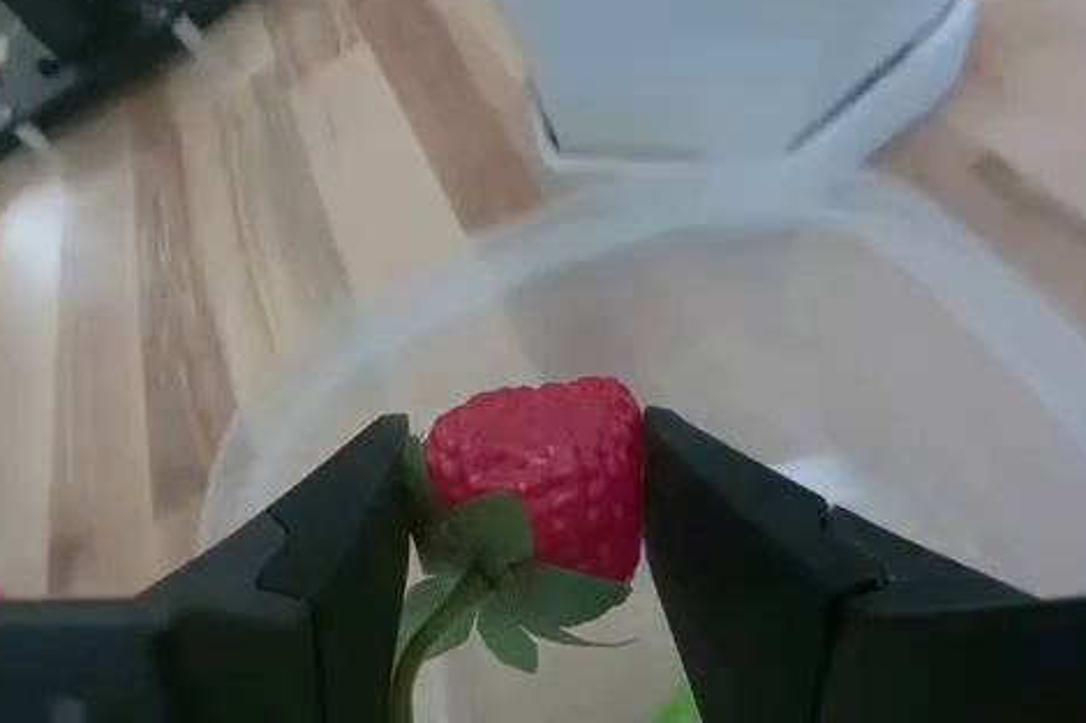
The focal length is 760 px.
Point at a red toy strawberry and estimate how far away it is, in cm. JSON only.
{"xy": [527, 460], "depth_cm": 9.0}
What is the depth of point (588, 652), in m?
0.164
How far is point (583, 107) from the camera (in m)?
0.203
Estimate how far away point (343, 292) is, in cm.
26.3
